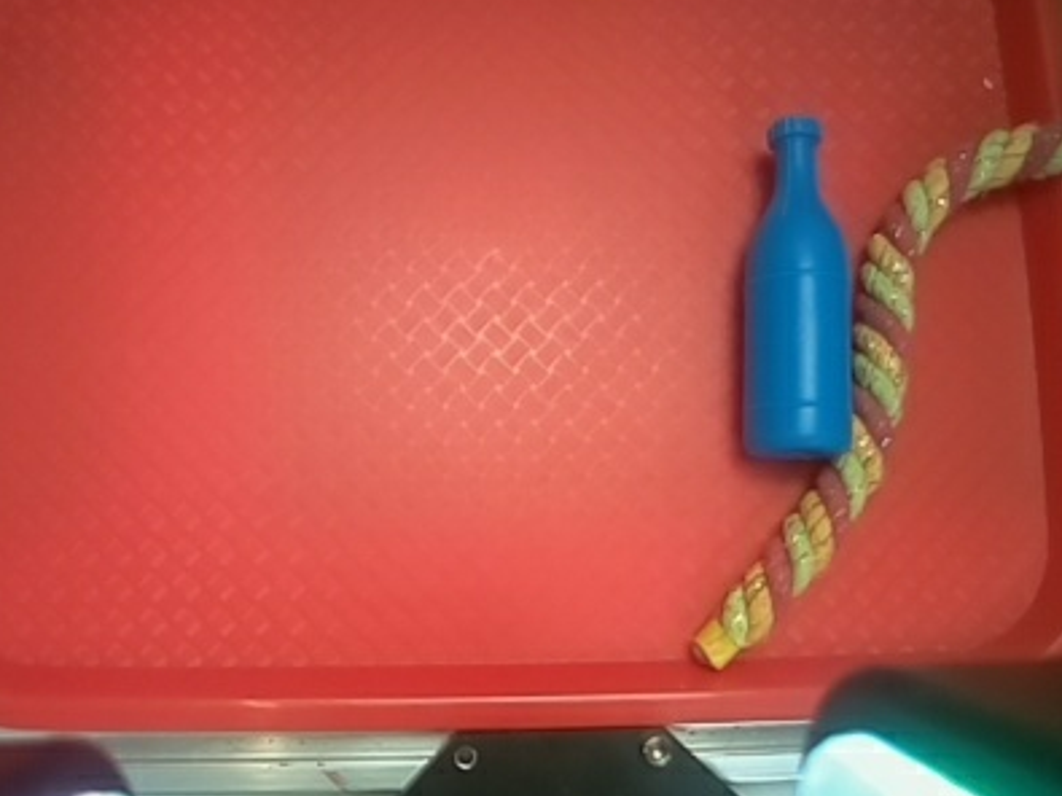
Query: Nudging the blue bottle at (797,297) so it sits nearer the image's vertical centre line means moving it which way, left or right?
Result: Left.
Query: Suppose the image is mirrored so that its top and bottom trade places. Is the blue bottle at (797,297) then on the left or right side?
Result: Right.
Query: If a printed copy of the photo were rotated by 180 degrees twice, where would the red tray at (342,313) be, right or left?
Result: Left.
